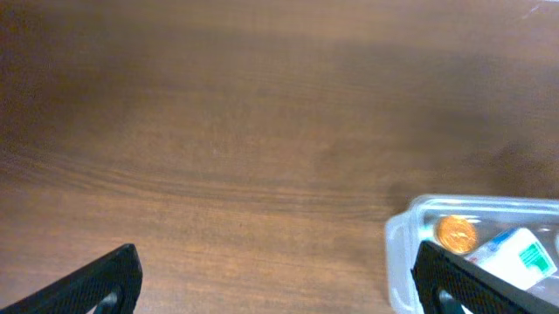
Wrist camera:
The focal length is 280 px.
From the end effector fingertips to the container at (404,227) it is 22.0 cm.
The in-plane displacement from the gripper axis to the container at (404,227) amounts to 12.1 cm right and 11.0 cm down.
